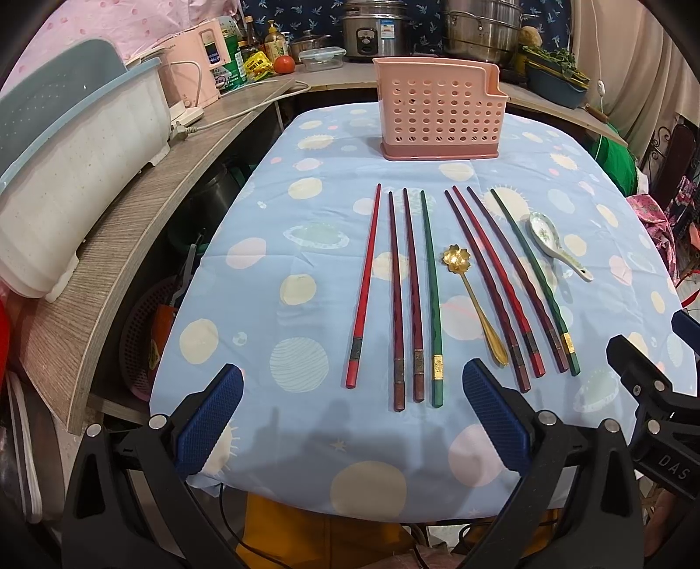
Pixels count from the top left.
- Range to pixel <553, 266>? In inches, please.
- 8.9 in
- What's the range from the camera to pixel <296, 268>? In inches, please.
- 10.2 in
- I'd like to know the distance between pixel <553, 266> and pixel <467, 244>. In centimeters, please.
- 10.3 cm
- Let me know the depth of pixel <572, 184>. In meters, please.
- 0.299 m
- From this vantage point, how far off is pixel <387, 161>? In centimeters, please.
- 35.3 cm
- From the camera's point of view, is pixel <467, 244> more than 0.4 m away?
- No
